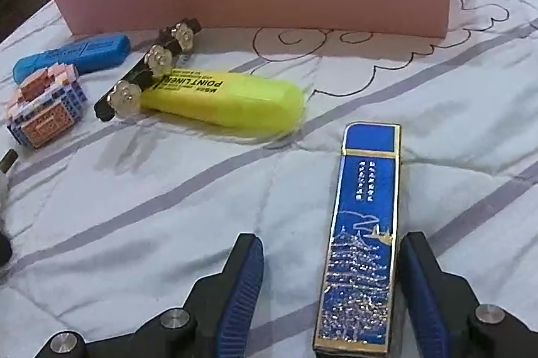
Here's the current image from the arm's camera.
The depth of the blue-and-gold case is 4.1 in.
The true width of the blue-and-gold case is 0.8 in.
The yellow marker is at a depth of 6.0 in.
